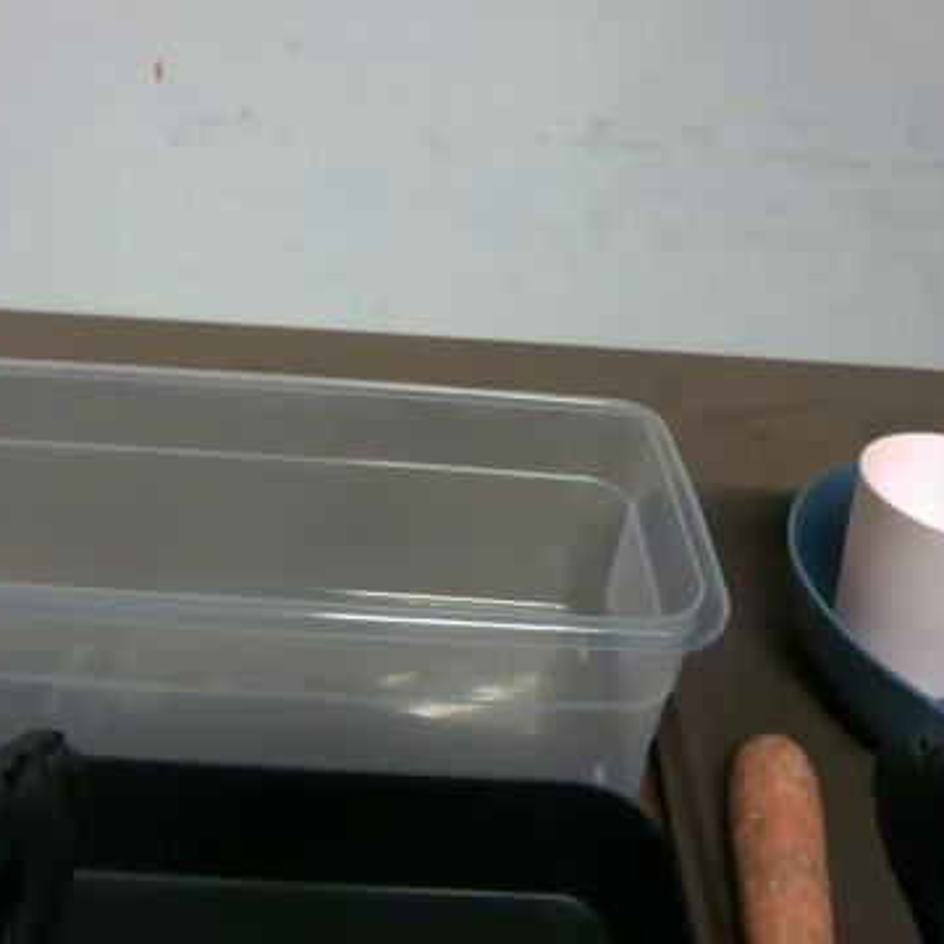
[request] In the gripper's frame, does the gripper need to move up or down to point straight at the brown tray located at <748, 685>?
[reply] down
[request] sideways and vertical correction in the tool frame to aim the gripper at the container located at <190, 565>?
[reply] left: 122 millimetres / down: 121 millimetres
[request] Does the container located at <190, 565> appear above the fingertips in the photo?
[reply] yes
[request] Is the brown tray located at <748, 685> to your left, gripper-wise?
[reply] no
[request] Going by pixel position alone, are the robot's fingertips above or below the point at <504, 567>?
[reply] below
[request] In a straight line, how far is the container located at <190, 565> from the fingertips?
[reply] 292 millimetres
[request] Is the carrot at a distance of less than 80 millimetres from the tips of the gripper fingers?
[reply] no
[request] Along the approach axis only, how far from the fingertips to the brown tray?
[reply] 192 millimetres
